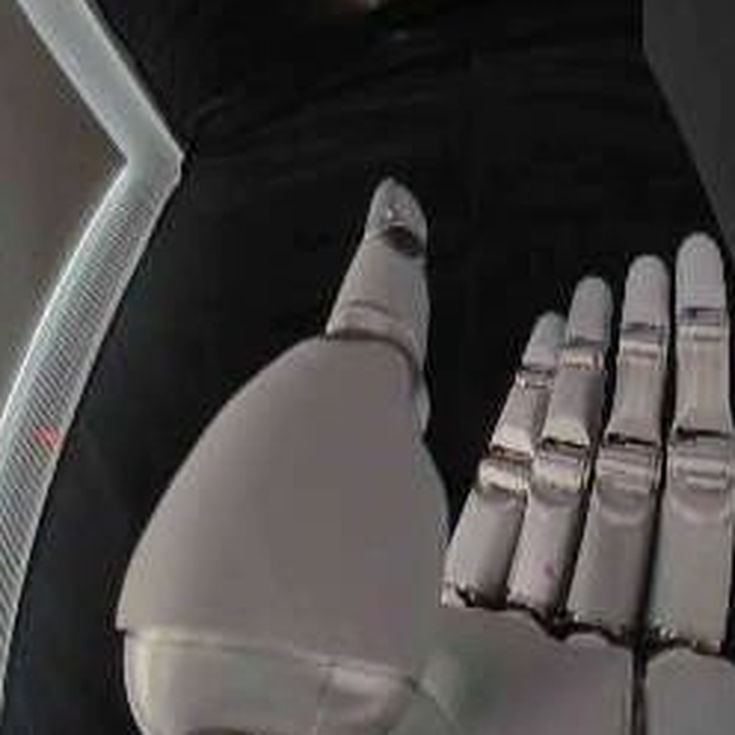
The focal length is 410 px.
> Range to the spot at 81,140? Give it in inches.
That's 48.8 in.
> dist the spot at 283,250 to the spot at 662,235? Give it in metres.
Straight line: 0.933 m.
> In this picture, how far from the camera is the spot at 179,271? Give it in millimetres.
1301 mm or so.
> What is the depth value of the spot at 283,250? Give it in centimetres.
Somewhere near 108.8 cm.
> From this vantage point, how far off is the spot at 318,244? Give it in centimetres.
Close to 103.2 cm.
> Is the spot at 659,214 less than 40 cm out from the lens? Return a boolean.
false
